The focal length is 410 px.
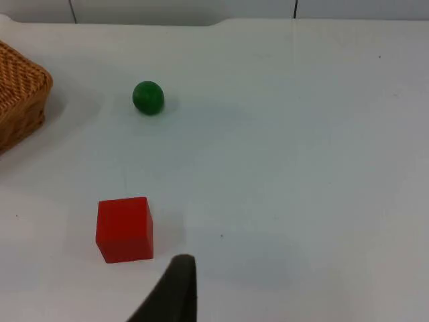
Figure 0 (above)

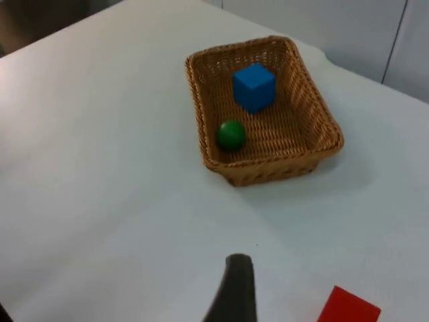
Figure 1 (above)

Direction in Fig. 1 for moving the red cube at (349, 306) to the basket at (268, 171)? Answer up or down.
up
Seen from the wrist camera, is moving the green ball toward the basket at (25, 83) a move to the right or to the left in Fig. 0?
left
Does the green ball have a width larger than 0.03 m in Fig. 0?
yes
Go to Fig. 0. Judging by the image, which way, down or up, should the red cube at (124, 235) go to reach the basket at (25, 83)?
up
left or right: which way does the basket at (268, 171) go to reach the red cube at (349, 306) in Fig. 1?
right
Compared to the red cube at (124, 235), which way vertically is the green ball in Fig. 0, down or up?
up
